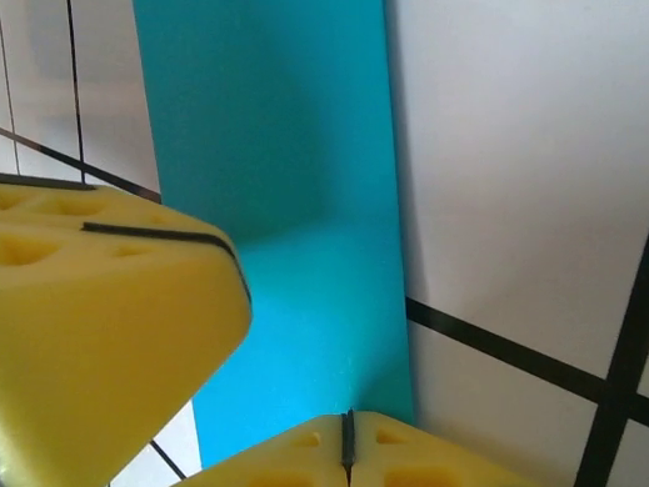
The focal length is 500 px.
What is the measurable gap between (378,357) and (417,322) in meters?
0.010

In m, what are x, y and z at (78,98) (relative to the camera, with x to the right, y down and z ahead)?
(-0.094, -0.055, 0.192)

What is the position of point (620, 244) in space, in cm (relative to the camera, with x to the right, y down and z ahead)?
(3.8, 0.0, 6.2)

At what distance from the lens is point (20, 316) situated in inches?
2.21

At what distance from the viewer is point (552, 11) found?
6.4 cm

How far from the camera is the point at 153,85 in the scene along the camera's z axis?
14.0 centimetres

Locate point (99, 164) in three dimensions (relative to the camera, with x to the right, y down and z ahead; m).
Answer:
(-0.084, -0.029, 0.187)

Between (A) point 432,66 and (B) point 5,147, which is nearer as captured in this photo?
(A) point 432,66

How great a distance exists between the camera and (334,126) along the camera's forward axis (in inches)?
3.58

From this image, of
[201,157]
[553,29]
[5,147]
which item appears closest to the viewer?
[553,29]

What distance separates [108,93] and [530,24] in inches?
5.78

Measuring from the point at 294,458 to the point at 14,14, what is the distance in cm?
25.3

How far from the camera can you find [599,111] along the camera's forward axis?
62 millimetres

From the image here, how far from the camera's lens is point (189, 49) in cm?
12.2

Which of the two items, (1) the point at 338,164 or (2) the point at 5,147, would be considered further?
(2) the point at 5,147

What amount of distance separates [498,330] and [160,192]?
0.108 m

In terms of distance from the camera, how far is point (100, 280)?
0.061 metres

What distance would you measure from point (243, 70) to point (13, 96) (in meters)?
0.210

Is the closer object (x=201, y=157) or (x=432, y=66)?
(x=432, y=66)

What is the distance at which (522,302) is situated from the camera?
73 mm

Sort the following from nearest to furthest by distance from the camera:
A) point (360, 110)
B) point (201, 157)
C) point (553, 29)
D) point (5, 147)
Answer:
point (553, 29) → point (360, 110) → point (201, 157) → point (5, 147)

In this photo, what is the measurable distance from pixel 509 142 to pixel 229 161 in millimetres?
68

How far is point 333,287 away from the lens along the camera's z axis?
3.83 inches
